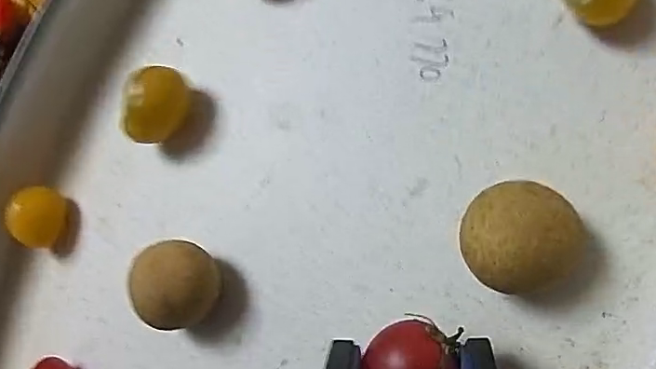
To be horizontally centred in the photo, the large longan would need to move left.
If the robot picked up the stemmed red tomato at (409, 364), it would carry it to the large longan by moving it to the right in the frame.
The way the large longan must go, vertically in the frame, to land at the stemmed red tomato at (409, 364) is down.
